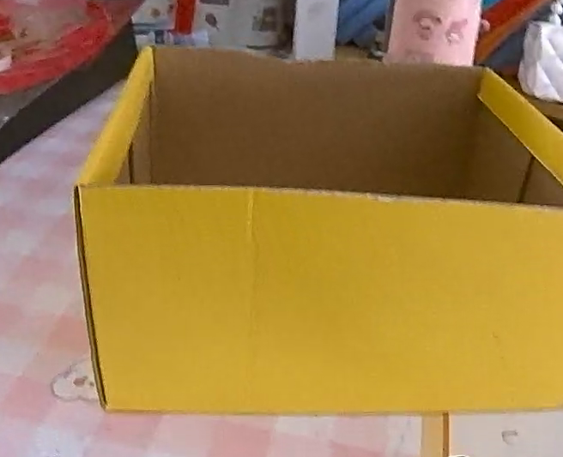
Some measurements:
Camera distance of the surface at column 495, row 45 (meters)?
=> 0.691 meters.
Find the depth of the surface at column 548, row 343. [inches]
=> 10.9 inches.
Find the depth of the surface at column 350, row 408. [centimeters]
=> 28.8 centimeters.
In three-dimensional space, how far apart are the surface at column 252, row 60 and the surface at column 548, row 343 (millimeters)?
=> 253 millimeters.
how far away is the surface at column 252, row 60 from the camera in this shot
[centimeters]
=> 40.9 centimeters.
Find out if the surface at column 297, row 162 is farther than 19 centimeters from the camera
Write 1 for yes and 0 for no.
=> 1
